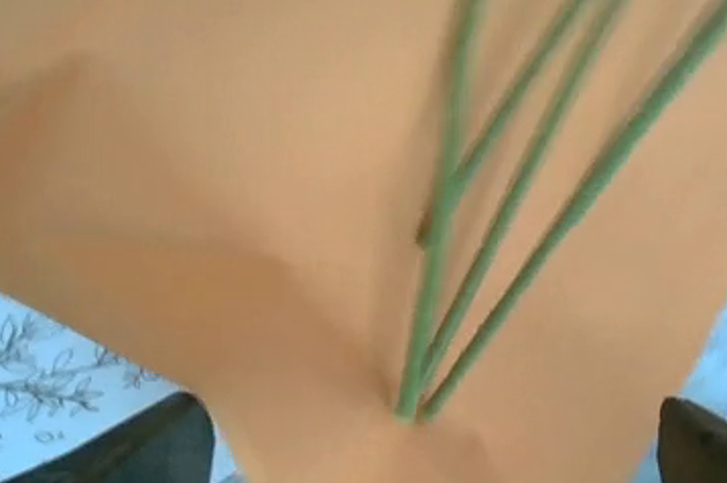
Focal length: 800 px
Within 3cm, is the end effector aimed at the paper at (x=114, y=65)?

no

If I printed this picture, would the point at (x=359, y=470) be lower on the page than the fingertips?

yes

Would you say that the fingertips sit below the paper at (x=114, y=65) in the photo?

yes

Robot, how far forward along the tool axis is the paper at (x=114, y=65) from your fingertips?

about 5.9cm

